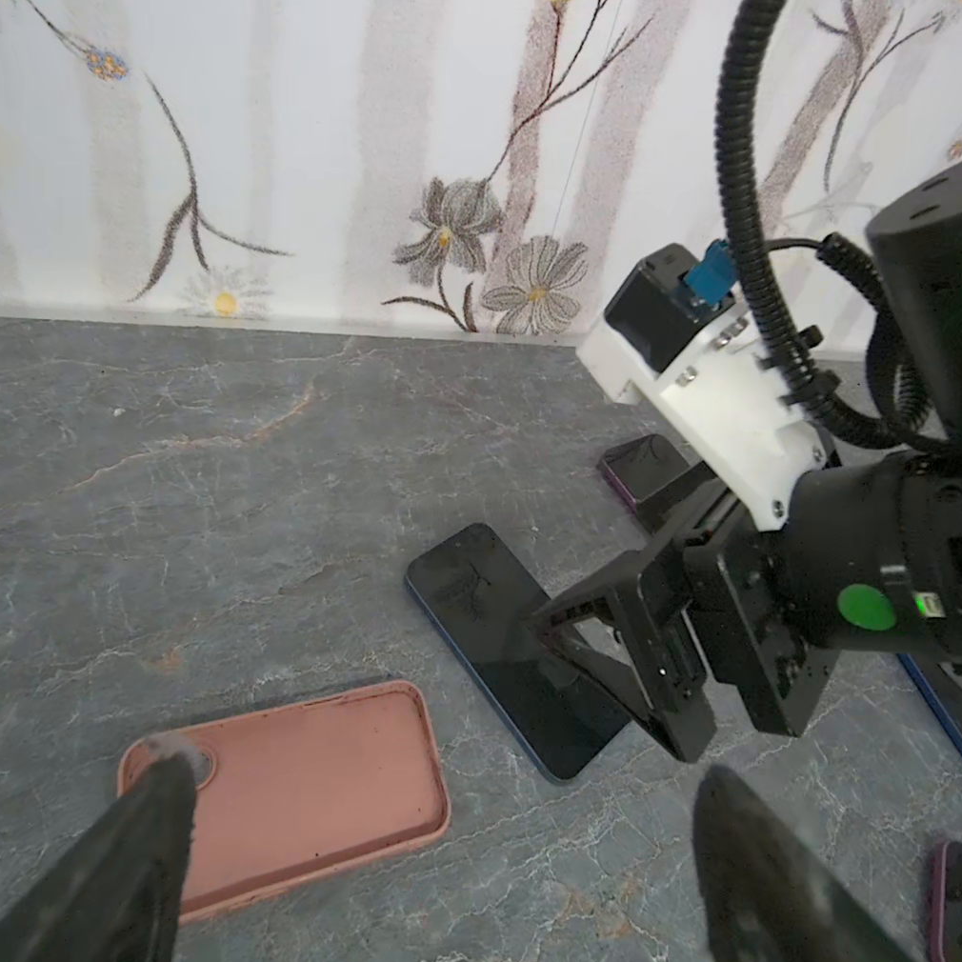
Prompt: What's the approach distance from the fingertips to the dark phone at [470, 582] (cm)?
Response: The approach depth from the fingertips to the dark phone at [470, 582] is about 25.5 centimetres.

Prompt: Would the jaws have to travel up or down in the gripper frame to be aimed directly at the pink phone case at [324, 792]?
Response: To aim directly at the pink phone case at [324, 792], the end effector must shift, in its own frame, down.

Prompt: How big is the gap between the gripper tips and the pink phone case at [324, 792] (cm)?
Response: Measured from the fingertips, the pink phone case at [324, 792] is 25.5 centimetres away.

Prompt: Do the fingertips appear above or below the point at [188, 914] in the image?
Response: The fingertips appear above the point at [188, 914] in the image.

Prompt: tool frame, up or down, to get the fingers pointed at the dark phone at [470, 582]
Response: In gripper coordinates, pointing straight at the dark phone at [470, 582] requires the gripper to move down.

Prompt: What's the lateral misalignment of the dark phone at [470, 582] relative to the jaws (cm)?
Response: The side-to-side move that centers the gripper on the dark phone at [470, 582] is 2.1 centimetres to the right.

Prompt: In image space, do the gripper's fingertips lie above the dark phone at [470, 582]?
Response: No.

